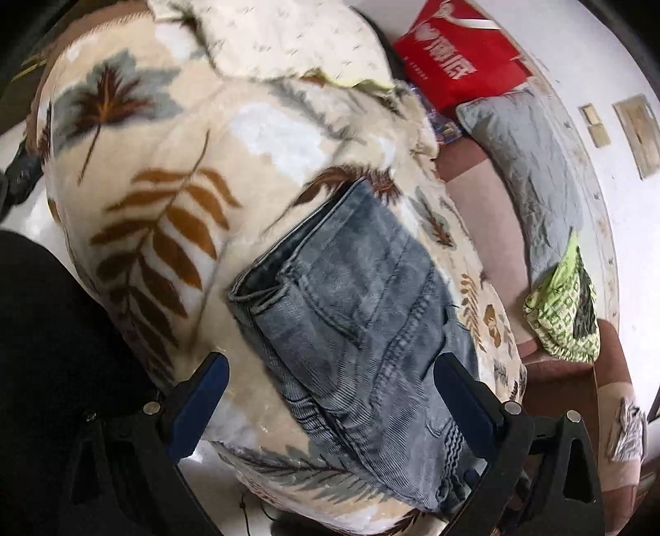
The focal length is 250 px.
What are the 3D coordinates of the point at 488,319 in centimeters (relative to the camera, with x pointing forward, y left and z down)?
(49.2, -36.4, 8.6)

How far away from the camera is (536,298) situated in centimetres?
57.9

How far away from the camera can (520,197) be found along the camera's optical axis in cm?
53.2

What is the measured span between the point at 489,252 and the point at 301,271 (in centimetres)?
70.0

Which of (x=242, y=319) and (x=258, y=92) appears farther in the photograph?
(x=258, y=92)

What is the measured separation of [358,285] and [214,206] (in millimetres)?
102

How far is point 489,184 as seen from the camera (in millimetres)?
568

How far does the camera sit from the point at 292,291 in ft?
0.435

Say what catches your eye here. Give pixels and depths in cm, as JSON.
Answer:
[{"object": "cream leaf-print blanket", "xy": [173, 172], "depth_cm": 12.1}]

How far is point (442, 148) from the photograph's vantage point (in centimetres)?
59.9

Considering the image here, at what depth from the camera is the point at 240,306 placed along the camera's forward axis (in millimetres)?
127

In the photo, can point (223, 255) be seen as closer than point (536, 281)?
Yes

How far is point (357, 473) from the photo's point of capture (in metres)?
0.152

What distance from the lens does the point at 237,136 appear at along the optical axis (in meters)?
0.156

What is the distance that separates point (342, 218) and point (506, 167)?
650mm

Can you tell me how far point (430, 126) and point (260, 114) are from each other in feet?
1.866

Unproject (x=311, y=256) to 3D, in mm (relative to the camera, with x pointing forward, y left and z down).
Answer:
(153, 11, -16)
